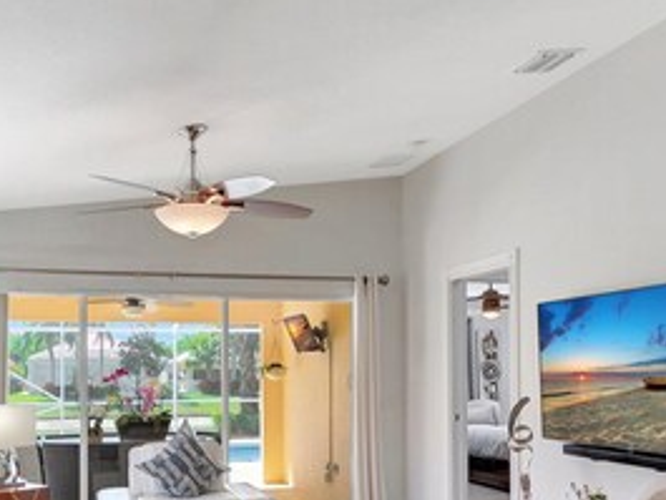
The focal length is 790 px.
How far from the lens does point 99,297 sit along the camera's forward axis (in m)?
6.51

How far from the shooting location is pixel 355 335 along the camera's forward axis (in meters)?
7.09

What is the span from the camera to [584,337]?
466 centimetres

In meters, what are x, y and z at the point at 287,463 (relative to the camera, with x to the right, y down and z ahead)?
(-0.42, 1.97, 7.05)

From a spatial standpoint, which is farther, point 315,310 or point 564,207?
point 315,310

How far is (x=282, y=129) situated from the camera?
5111 mm

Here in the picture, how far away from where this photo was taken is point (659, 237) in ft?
14.3

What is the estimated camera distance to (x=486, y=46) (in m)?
4.34

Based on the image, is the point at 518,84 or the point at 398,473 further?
the point at 398,473

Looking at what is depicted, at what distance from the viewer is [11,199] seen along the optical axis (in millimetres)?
5889

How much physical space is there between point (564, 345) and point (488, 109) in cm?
175

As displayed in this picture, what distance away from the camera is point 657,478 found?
3797mm

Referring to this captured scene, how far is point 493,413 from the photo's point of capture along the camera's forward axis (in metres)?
9.62

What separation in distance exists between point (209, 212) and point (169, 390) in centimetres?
283

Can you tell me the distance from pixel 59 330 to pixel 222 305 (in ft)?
4.64

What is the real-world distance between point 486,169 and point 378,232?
153 cm

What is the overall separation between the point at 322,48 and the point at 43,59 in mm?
1270

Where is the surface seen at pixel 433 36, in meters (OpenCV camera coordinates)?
(0.47, -1.00, 4.00)

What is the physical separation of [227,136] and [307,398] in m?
2.99

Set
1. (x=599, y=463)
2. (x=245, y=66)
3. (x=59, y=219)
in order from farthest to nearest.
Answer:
(x=59, y=219) → (x=599, y=463) → (x=245, y=66)

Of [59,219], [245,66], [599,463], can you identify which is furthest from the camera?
[59,219]

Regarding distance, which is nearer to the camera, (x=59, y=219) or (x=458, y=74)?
(x=458, y=74)

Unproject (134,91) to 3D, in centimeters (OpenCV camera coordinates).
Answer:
(-98, -76, 393)
